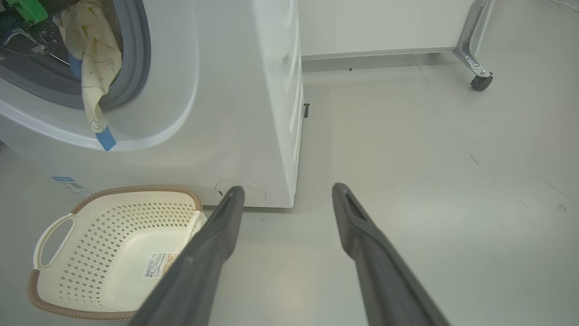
Question: what is distance of the caster wheel at [479, 82] to the camera
I need it in mm. Number only.
Answer: 741

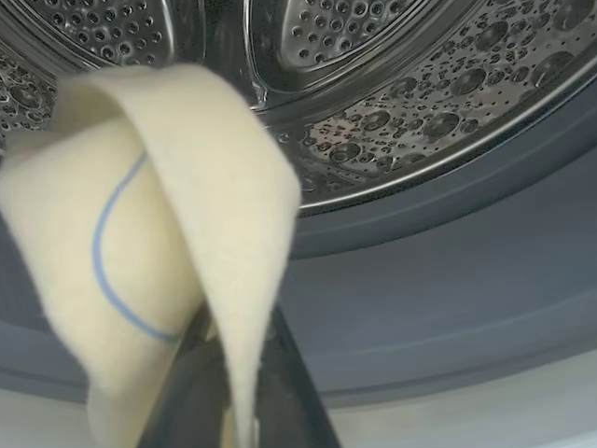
Question: what is distance of point [571, 334] to the camera
I need it in mm. Number only.
Answer: 129

